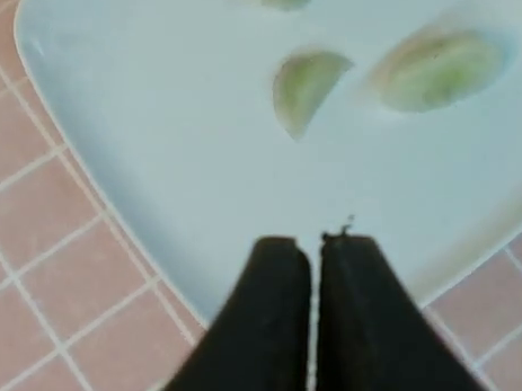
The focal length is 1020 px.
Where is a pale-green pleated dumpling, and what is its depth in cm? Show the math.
Position in the image: (308, 74)
Edge pixels: (278, 119), (326, 51)
Apparent size = sqrt((326 - 278)^2 + (119 - 51)^2) = 83 px
Actual size: about 4.2 cm
Depth = focal length * actual size / apparent size = 1020 * 4.2 / 83 = 51.6 cm
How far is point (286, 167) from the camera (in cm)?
48.0
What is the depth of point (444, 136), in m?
0.494
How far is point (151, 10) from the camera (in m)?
0.502
